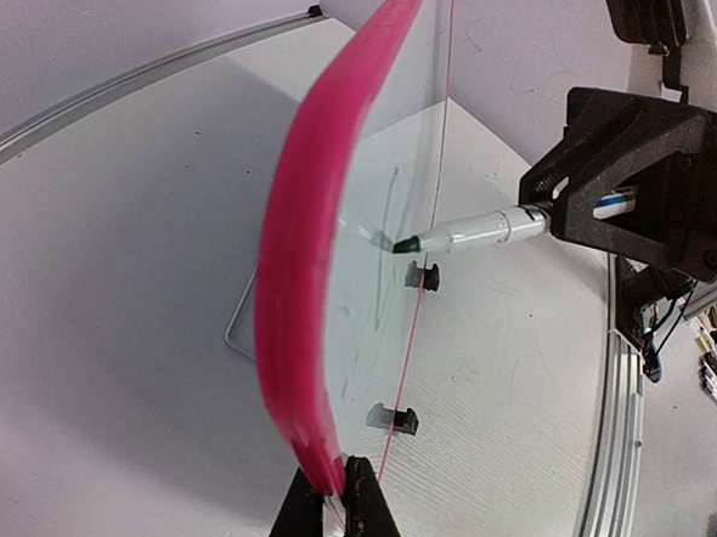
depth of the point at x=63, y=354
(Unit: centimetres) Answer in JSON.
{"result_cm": 23.9}
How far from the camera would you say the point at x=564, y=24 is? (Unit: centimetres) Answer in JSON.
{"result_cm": 56.8}
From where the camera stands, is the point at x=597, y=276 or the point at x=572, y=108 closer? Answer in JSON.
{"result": "point at x=572, y=108"}
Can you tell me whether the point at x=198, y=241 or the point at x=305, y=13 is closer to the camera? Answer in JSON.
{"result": "point at x=198, y=241"}
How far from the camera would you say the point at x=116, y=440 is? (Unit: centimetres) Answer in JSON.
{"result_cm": 23.0}
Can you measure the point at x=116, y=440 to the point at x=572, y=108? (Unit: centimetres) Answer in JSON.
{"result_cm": 32.7}
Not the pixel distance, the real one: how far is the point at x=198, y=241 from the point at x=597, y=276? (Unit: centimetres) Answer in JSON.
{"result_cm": 62.9}
